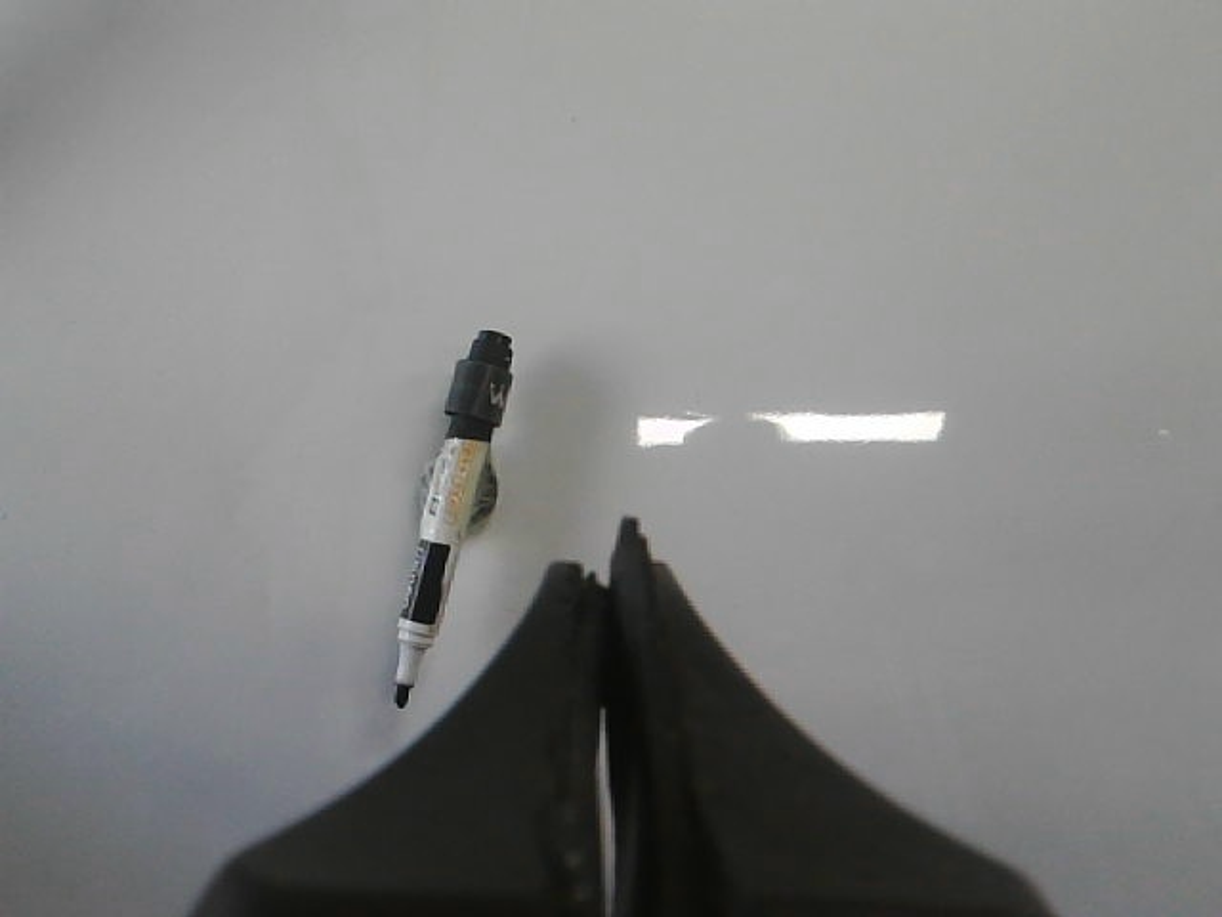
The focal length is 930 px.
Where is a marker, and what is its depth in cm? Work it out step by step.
Location: (478, 396)
Opposite edges: (399, 707), (493, 331)
Size in pixels = √((493 − 399)² + (707 − 331)²) = 388 px
Actual size ≈ 14.4 cm
Depth = focal length × actual size / size in pixels = 930 × 14.4 / 388 = 34.5 cm
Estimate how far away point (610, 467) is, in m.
0.369
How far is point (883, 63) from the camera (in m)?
0.391
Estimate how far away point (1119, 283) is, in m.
0.383
